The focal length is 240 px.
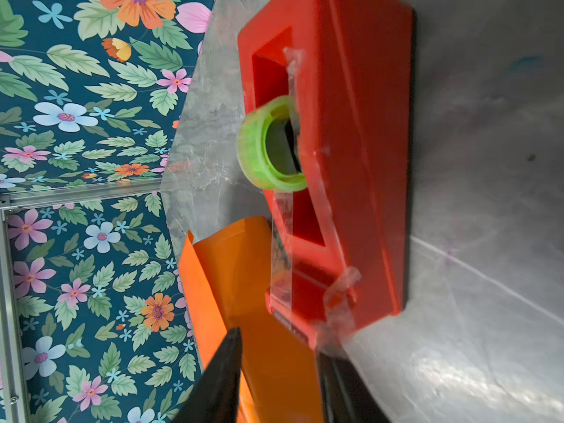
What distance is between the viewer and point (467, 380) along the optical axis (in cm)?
12.3

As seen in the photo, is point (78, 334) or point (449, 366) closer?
point (449, 366)

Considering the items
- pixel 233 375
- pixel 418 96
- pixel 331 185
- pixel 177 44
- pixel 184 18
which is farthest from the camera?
pixel 177 44

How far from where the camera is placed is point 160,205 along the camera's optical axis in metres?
0.804

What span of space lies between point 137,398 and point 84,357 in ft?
0.590

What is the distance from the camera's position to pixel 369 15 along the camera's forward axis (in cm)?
8.9

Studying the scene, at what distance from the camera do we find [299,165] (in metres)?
0.105

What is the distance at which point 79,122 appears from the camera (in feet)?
1.392

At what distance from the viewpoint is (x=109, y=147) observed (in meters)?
0.526

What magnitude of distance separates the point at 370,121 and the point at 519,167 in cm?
5.9

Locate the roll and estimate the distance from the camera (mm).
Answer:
[253, 146], 99 mm

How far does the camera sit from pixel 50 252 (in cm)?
62.6

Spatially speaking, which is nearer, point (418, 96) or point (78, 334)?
point (418, 96)

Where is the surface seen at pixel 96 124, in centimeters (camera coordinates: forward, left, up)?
(44.6, 36.1, 15.9)

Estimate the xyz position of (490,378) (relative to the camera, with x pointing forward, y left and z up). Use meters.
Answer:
(0.115, -0.098, -0.074)

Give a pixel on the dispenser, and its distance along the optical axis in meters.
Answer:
(355, 165), 0.099 meters

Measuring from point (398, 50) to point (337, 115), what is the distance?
0.046 meters

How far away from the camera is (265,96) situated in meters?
0.116

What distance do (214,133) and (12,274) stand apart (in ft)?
2.241
